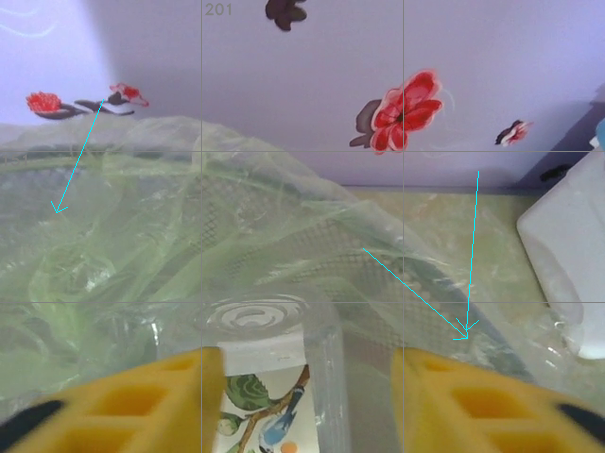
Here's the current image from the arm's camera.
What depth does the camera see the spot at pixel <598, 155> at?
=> ~368 millimeters
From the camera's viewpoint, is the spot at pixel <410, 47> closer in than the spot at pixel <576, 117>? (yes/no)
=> yes
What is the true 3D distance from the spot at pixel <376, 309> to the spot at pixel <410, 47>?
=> ~276 millimeters
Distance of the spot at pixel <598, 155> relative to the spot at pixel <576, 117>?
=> ~92 millimeters
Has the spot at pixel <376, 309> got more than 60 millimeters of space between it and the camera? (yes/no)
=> yes
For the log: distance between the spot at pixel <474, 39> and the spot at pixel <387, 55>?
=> ~77 millimeters
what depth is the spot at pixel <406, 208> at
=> ~484 millimeters
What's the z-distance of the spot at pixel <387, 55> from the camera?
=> ~330 millimeters
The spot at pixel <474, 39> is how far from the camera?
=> ~324 millimeters
